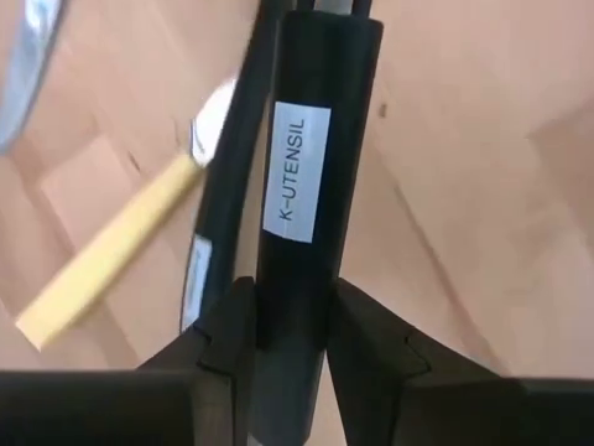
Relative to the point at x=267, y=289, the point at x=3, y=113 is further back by 7 cm.
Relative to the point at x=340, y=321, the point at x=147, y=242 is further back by 8 cm.
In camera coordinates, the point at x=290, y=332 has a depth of 9 cm.
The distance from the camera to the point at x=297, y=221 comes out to 8 cm.
